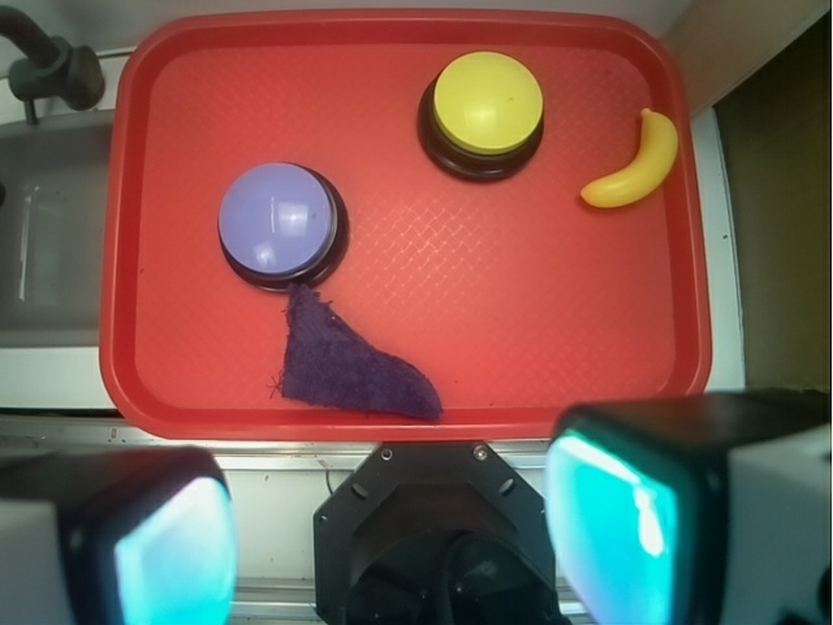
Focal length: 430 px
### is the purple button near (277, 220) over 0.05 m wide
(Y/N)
Y.

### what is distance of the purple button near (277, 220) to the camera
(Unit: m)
Estimated at 0.255 m.

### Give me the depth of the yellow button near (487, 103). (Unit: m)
0.263 m.

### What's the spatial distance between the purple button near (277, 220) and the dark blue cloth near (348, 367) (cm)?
It's about 9.9 cm.

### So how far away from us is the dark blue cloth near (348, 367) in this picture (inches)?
About 10.5 in from the camera.

